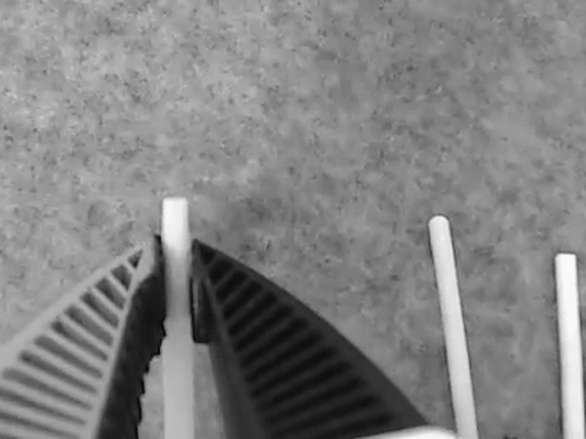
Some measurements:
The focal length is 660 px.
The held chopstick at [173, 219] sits fourteen centimetres from the camera.
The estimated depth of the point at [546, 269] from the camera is twenty-three centimetres.
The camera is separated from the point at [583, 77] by twenty-three centimetres.
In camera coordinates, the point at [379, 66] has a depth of twenty-one centimetres.
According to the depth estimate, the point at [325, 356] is ten centimetres from the camera.
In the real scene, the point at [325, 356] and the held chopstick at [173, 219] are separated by five centimetres, point to point.
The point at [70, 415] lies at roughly eight centimetres from the camera.
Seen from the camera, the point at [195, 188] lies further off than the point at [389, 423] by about eleven centimetres.
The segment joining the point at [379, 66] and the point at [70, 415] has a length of fifteen centimetres.
